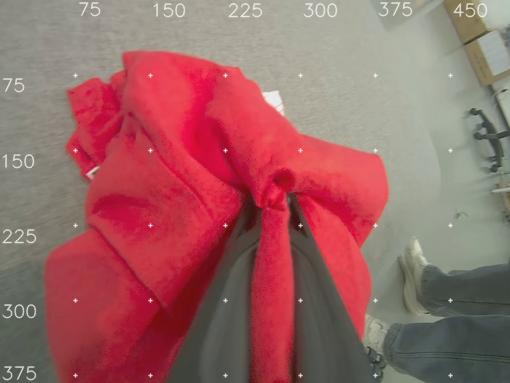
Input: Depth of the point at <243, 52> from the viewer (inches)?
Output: About 8.6 inches.
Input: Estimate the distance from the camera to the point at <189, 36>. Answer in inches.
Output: About 7.4 inches.
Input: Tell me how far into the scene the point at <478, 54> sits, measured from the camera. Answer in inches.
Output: About 93.1 inches.
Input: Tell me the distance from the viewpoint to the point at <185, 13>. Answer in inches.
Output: About 7.5 inches.
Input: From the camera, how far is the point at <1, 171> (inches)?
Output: About 4.3 inches.
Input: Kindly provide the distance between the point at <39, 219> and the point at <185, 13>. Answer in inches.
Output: About 6.7 inches.
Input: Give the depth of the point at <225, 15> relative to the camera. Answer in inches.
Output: About 8.5 inches.
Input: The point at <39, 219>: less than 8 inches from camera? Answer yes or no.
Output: Yes.
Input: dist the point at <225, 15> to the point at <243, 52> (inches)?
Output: About 1.4 inches.
